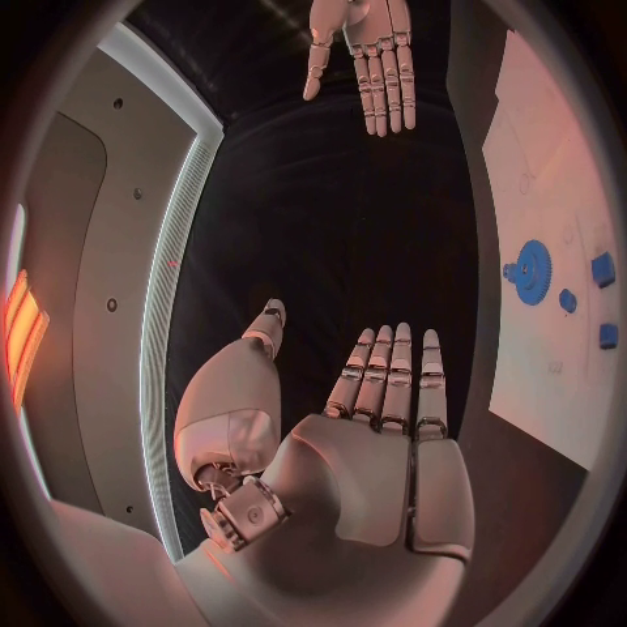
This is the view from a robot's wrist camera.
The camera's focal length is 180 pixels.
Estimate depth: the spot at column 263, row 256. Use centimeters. Roughly 73.6 cm.
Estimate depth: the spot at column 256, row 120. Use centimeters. Roughly 92.9 cm.
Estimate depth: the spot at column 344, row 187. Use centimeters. Roughly 62.2 cm.
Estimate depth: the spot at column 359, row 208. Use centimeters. Roughly 58.7 cm.
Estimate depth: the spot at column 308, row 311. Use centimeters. Roughly 61.6 cm.
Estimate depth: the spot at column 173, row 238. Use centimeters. Roughly 102.0 cm.
